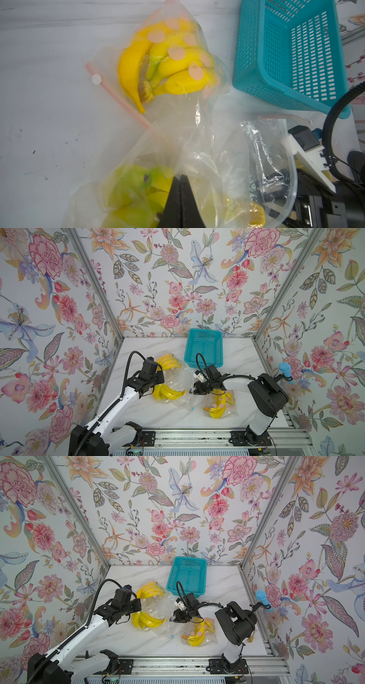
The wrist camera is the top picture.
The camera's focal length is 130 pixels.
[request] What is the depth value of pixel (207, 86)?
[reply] ~8 in.
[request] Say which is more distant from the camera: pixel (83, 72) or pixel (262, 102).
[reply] Pixel (262, 102).
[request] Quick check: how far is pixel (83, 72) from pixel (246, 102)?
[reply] ~14 in.
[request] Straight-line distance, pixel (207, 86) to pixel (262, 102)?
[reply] ~9 in.
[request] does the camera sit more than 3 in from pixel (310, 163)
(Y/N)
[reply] Y.
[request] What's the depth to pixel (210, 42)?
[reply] ~12 in.
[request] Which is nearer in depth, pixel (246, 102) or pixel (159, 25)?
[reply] Pixel (159, 25).
